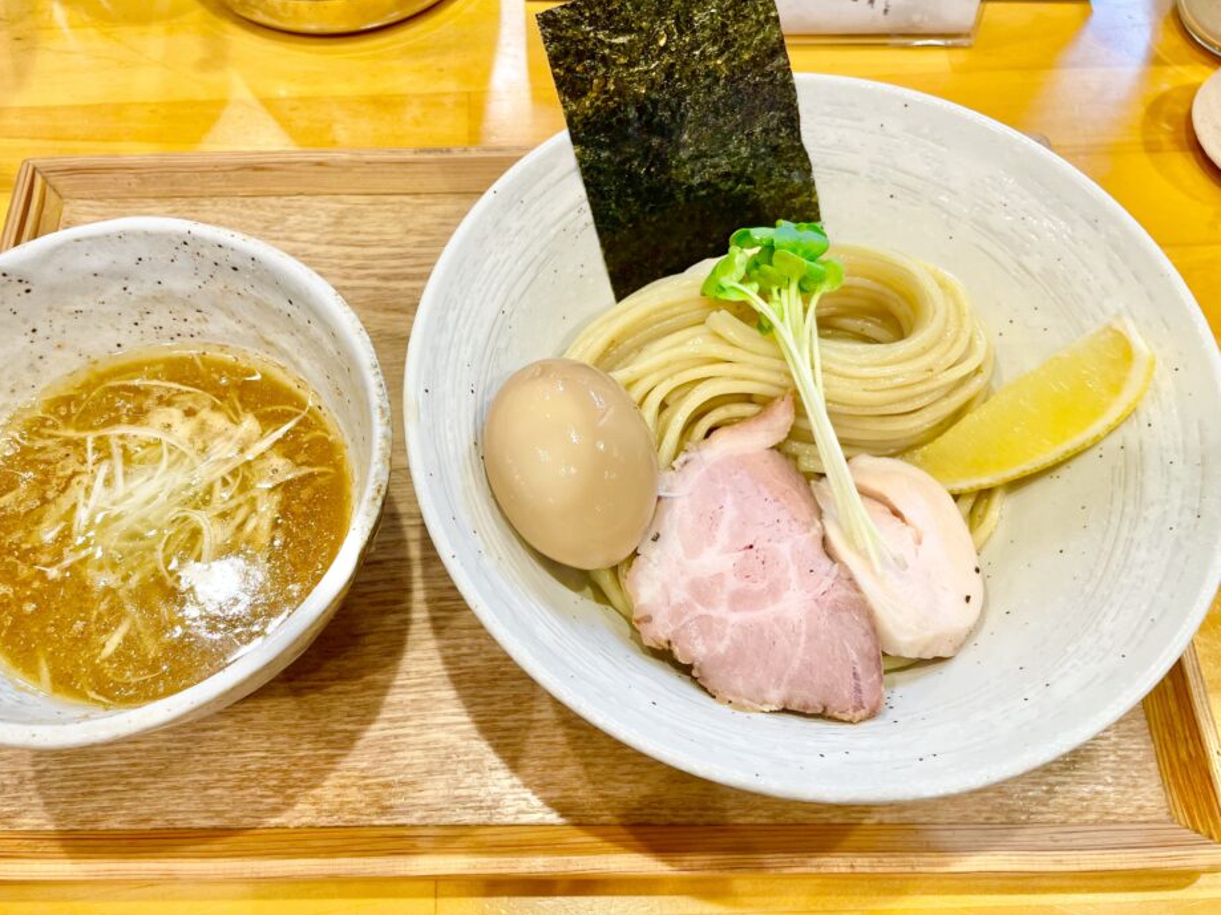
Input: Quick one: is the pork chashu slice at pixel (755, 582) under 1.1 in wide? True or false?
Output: False
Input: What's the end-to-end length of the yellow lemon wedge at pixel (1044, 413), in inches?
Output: It comes to about 2.6 in.
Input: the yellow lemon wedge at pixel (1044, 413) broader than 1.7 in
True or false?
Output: False
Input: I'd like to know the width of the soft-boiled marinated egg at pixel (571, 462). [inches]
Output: About 1.6 in.
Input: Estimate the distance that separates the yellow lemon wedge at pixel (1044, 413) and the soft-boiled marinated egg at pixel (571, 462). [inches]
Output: It's about 5.1 in.
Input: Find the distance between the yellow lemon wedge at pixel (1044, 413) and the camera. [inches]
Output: The depth is 12.9 in.
